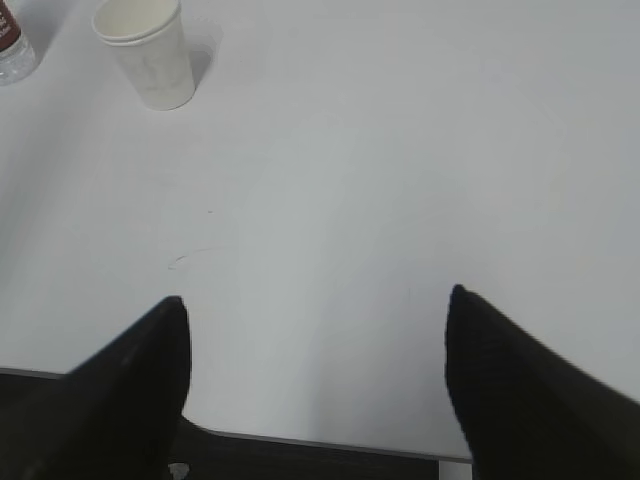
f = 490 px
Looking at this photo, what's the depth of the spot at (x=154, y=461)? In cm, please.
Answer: 9.8 cm
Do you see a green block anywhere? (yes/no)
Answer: no
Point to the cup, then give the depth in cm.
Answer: (x=146, y=52), 41.2 cm
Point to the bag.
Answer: No bag in view, so I can't say.
